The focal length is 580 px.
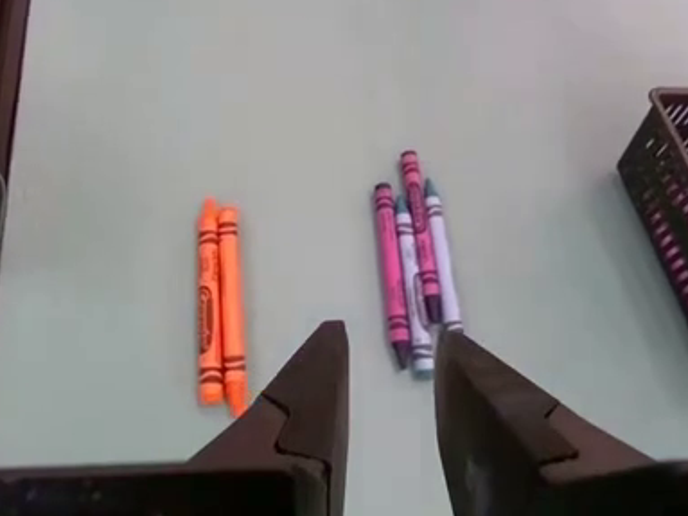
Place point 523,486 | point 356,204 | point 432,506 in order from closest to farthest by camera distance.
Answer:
point 523,486, point 432,506, point 356,204

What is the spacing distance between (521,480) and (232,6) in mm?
310

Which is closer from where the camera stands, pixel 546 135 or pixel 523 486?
pixel 523 486

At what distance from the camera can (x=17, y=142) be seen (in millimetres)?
249

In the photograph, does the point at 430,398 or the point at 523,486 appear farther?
the point at 430,398

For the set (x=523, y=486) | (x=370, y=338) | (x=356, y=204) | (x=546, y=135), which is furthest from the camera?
(x=546, y=135)

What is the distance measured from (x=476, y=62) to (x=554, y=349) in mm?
179

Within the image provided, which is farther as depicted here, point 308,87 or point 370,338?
point 308,87

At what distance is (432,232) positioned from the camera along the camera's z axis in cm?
27.8

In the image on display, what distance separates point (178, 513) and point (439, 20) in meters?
0.364

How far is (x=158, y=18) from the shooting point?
0.299 m

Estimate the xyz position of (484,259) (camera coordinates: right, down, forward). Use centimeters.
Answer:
(6.8, 0.1, 28.5)

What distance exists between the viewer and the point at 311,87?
307 millimetres

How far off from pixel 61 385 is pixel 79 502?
195 mm

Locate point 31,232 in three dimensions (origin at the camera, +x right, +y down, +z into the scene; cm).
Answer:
(-12.6, -1.0, 23.3)

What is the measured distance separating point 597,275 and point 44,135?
0.895ft

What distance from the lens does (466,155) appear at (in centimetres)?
31.2

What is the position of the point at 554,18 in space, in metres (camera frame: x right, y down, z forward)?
(0.140, -0.160, 0.385)

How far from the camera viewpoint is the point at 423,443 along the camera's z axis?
23.1 cm

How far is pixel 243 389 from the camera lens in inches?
8.80

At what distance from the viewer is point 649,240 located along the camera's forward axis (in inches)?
12.55

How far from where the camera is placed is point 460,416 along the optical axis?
0.087 meters

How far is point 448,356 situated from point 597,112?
31.6 cm
